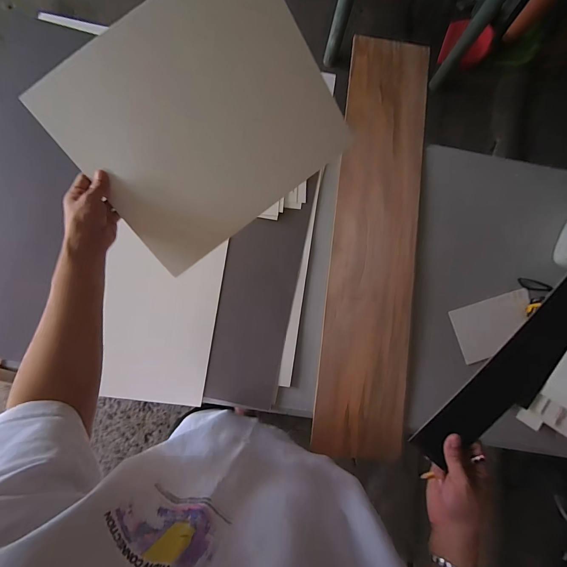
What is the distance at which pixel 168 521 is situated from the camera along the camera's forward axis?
0.290 m

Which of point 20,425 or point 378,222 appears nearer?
point 20,425

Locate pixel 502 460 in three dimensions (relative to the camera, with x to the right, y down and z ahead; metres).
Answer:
(1.036, 0.841, 1.465)

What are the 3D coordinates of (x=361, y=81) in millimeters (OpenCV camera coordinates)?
(194, -503, 771)

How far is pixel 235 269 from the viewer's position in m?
0.701

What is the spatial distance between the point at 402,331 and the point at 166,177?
0.586m

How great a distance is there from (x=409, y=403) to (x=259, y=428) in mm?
345

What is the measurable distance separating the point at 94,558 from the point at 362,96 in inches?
36.09

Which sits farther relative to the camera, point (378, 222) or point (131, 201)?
point (378, 222)

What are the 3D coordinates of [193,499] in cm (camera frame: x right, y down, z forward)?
(-9.6, 23.0, 32.9)

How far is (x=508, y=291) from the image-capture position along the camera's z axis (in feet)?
2.522

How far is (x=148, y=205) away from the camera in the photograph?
542mm

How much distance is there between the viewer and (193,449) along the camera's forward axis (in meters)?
0.462

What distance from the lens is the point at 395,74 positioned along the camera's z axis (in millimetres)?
789

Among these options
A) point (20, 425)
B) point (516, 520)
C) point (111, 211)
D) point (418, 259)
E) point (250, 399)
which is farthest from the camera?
point (516, 520)

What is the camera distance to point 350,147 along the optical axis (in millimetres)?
751

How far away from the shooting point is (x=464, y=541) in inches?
14.99

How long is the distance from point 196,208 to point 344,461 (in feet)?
4.146

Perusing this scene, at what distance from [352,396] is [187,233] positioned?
49.5 cm

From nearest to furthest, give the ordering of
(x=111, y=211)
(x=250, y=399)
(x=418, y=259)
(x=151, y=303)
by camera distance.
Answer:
1. (x=111, y=211)
2. (x=151, y=303)
3. (x=250, y=399)
4. (x=418, y=259)

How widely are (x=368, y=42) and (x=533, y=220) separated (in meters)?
0.613

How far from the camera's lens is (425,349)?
72.8 cm

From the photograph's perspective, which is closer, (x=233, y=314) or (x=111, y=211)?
(x=111, y=211)
